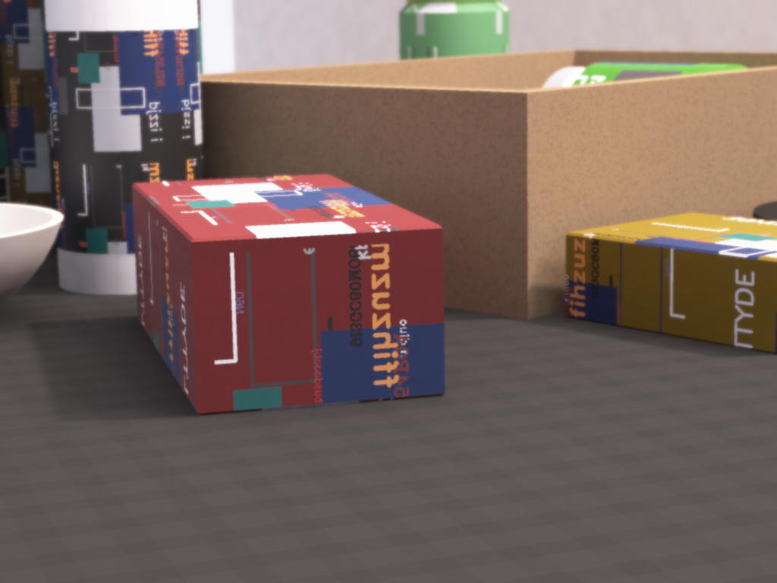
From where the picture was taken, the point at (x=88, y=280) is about 0.627 metres away.
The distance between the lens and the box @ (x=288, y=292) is 0.446 metres.
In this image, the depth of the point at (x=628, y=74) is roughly 0.776 metres.
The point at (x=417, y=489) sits 0.377 metres from the camera.
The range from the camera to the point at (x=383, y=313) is 0.453 metres.
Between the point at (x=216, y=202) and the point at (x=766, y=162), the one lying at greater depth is the point at (x=766, y=162).
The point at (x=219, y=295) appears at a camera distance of 0.441 metres.
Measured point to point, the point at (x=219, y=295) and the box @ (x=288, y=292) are 0.018 metres apart.
